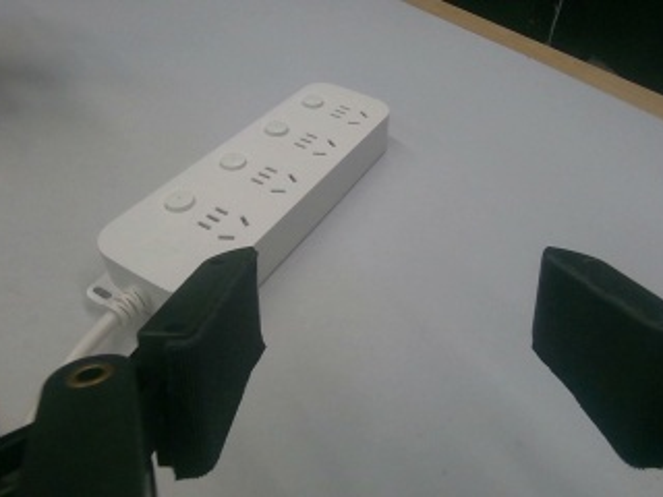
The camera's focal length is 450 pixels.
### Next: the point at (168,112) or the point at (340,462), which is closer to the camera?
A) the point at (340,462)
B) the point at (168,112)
A)

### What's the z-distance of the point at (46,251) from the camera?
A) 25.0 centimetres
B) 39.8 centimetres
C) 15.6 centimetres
A)

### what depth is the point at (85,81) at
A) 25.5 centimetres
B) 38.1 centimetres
B)

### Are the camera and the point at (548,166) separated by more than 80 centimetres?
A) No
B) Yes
A)

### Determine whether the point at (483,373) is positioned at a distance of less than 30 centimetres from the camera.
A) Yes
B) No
A)

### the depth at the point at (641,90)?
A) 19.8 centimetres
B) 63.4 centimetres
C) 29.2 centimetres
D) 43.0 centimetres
D)

